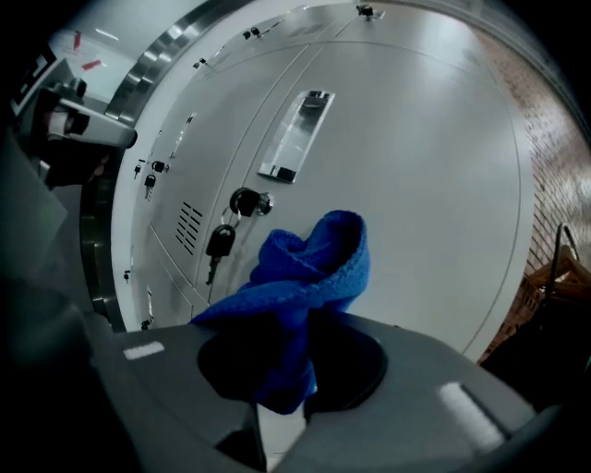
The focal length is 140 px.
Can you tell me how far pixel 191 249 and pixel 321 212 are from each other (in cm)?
17.9

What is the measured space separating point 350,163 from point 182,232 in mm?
235

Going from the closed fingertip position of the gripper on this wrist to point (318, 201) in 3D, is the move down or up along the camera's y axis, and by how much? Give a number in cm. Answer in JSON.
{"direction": "up", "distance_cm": 7.9}

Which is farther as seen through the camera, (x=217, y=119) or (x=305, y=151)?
(x=217, y=119)

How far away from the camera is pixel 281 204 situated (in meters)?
0.116

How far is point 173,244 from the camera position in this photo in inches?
7.52

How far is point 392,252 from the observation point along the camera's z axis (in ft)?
0.274

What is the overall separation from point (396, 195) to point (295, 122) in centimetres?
11.2

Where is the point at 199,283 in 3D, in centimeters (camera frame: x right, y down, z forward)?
(-12.7, 6.2, 15.8)

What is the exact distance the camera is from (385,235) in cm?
8.6

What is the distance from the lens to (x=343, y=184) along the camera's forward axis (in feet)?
0.318

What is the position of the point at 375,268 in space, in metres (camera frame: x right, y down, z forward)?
(0.054, 0.022, 0.088)

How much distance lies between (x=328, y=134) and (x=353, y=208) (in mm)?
68

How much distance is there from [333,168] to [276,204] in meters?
0.055

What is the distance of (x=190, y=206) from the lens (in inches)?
6.70

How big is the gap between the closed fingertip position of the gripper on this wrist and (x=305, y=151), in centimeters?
12.6

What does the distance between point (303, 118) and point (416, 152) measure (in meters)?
0.104

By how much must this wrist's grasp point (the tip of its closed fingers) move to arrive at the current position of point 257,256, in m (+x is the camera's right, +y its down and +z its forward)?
(-0.029, -0.034, 0.017)

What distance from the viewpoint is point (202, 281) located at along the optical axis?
0.510 ft

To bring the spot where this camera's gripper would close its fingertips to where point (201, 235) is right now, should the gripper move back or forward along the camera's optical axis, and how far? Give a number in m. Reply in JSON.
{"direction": "forward", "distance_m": 0.050}

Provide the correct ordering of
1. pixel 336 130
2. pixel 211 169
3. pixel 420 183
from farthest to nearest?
pixel 211 169 → pixel 336 130 → pixel 420 183

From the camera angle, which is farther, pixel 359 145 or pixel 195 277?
pixel 195 277

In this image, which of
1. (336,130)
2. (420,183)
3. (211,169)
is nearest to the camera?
(420,183)

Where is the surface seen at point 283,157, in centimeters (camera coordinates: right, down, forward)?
(-1.1, -7.1, 11.6)

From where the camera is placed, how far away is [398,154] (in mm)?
82

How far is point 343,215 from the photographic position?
0.298ft
